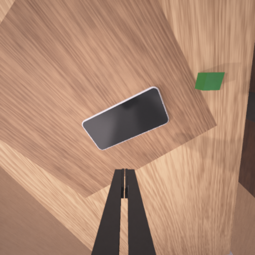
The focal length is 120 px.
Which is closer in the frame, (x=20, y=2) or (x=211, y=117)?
(x=20, y=2)

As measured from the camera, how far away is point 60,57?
182 mm

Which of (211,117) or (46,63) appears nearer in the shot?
(46,63)

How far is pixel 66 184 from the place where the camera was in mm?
308

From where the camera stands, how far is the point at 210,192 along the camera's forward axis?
0.323 m

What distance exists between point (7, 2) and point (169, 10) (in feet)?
0.721

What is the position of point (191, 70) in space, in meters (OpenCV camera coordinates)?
(0.104, -0.093, 0.189)

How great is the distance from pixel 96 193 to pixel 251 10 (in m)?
0.461

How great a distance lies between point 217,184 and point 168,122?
0.242 metres

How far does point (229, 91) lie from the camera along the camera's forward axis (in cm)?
20.4

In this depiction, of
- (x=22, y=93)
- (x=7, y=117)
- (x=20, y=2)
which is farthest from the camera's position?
(x=7, y=117)

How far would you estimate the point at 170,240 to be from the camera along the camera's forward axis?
0.444 meters

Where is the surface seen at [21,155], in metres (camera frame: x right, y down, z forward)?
(-0.246, 0.065, 0.267)

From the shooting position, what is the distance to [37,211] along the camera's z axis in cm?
168.2

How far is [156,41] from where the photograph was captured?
17.2 cm

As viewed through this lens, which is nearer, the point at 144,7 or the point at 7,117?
the point at 144,7

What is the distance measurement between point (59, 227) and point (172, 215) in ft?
7.816

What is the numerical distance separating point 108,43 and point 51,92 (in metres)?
0.128

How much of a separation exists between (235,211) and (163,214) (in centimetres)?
215.5

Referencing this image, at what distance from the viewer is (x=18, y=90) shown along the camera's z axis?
204 millimetres

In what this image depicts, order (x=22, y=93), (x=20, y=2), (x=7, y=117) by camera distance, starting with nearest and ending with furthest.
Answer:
(x=20, y=2)
(x=22, y=93)
(x=7, y=117)

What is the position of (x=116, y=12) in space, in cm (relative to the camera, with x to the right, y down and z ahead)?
(-1.6, -15.8, 15.8)

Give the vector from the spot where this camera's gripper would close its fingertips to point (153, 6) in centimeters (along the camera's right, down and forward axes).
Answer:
(3.7, -21.0, 4.2)

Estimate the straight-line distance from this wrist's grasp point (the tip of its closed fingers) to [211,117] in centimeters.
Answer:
21.1

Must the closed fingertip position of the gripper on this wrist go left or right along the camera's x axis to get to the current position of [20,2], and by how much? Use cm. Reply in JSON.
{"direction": "left", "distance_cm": 14.1}

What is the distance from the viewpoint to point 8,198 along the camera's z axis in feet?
5.106
